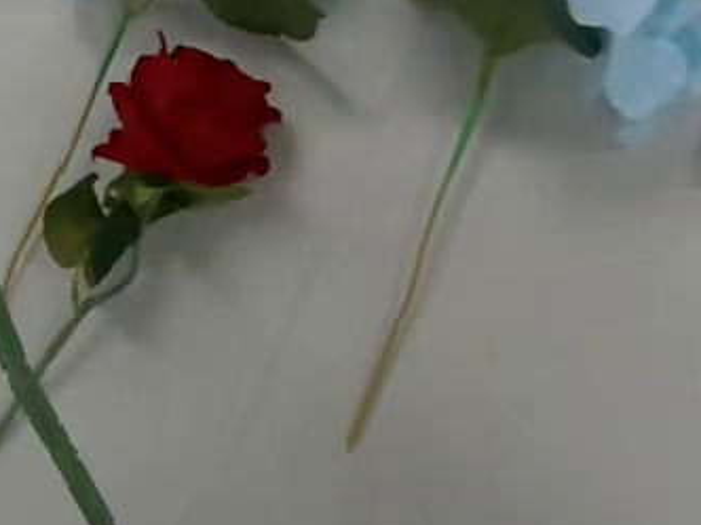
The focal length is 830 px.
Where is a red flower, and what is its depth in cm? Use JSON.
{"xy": [182, 114], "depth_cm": 37.0}
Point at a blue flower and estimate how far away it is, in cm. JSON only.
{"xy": [661, 22], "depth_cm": 31.5}
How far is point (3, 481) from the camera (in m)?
0.433
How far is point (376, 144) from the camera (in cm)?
40.5
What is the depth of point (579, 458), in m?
0.349
